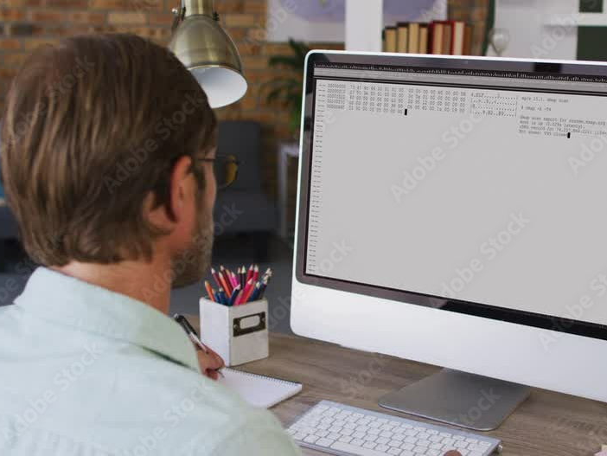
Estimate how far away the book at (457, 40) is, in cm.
290.8
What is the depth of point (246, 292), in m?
1.538
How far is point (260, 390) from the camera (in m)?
1.381
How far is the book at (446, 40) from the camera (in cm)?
291.0
